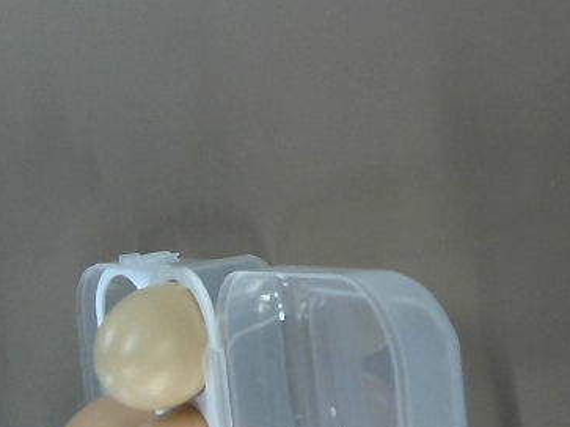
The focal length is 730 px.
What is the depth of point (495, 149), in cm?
20.3
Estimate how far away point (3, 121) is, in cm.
47.6
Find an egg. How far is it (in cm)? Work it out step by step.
Position in the image: (151, 339)
Edge pixels: (150, 286), (150, 408)
Size in the image = 408 - 286 = 122 px
Real size ≈ 4.1 cm
Distance = focal length · real size / size in the image = 730 · 4.1 / 122 = 24.5 cm
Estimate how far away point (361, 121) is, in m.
0.24
